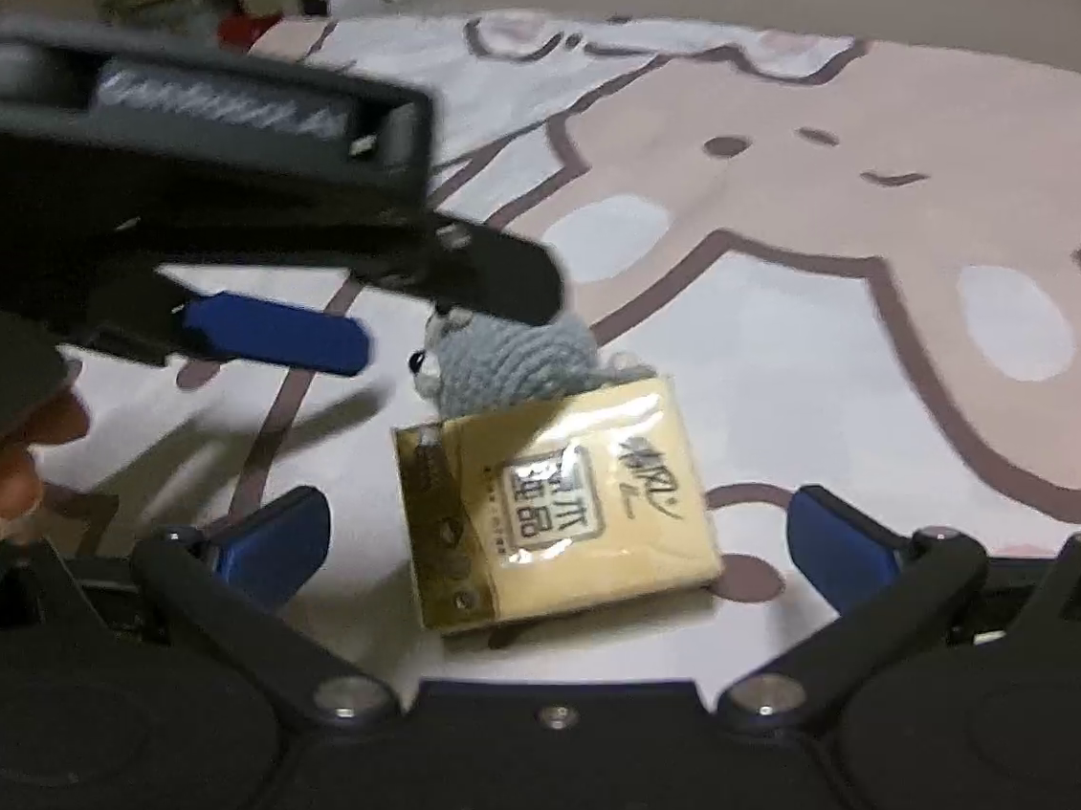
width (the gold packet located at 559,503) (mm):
72
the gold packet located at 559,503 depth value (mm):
165
